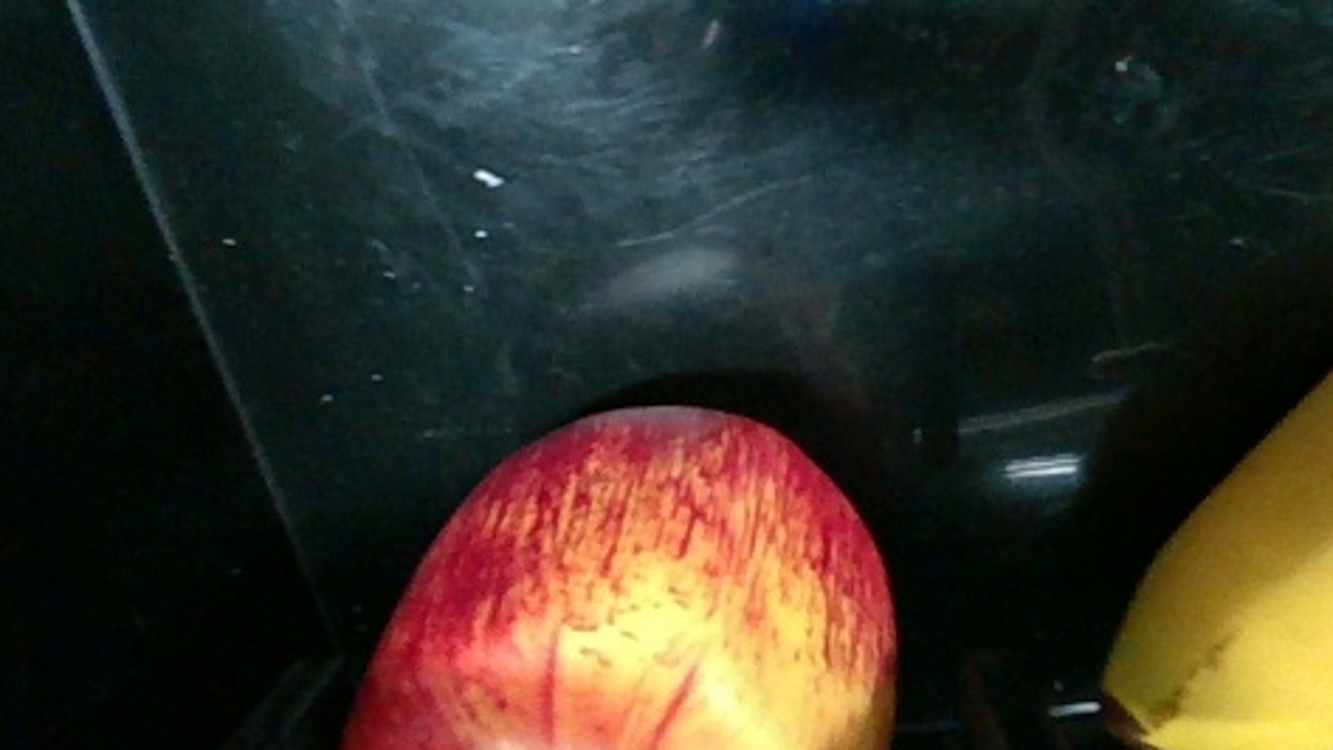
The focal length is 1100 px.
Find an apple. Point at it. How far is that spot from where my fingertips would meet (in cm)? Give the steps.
Where the fingertips would meet: pixel (661, 684), depth ≈ 16.4 cm
Apple: pixel (618, 726), depth ≈ 11.7 cm
Ahead = object depth − fingertip depth = 11.7 − 16.4 = -4.7 cm
Right of the fingertips ≈ -0.2 cm
Down from the fingertips ≈ -1.3 cm
Total distance = √(ahead² + right² + down²) = √((-4.7)² + (-0.2)² + (-1.3)²) = 4.9 cm
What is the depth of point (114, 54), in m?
0.162
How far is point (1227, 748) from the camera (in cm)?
15.3
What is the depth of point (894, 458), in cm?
17.5
